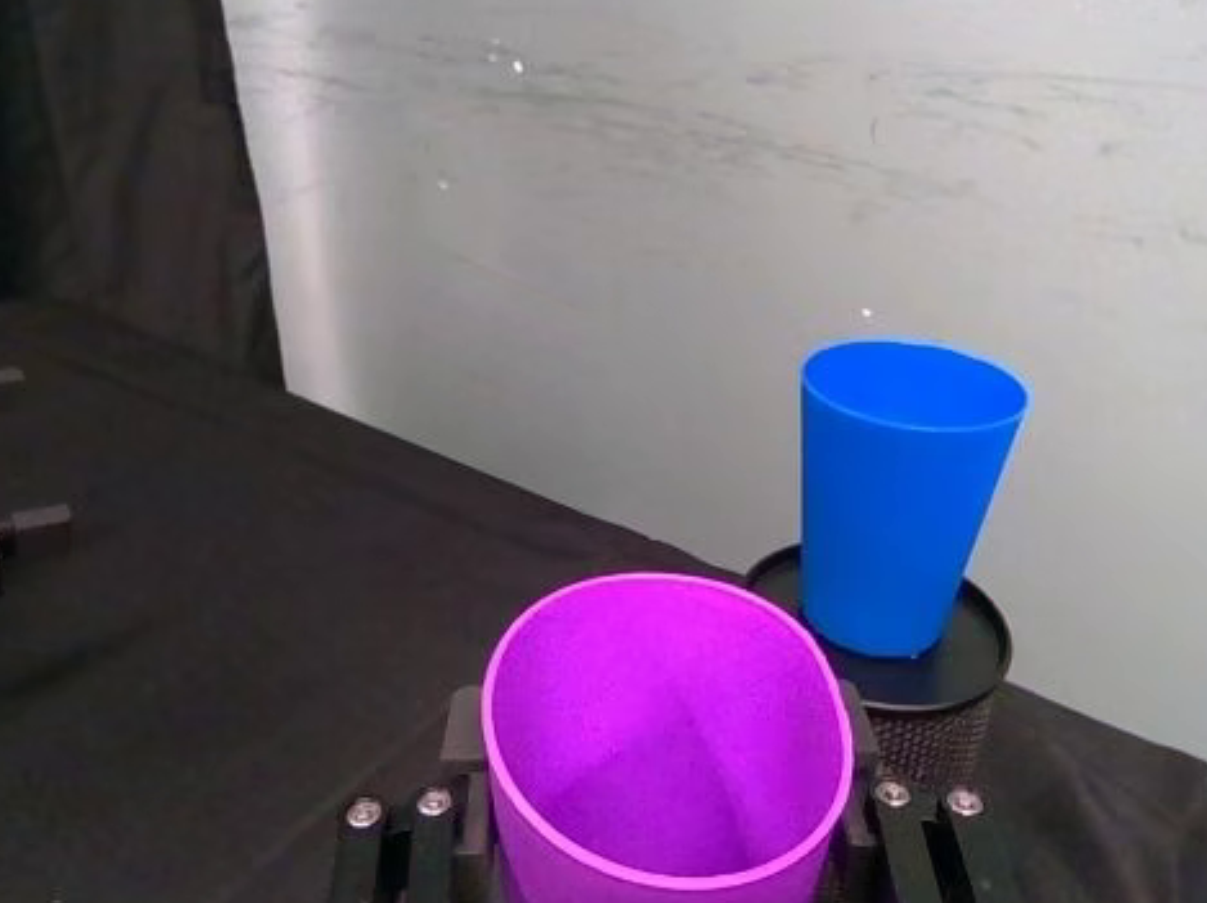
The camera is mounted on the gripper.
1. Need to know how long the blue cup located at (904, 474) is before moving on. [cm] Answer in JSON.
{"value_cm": 9.6}
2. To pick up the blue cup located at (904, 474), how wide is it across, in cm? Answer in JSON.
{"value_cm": 5.1}
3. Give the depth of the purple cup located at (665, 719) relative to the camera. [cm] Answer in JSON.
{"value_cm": 17.0}
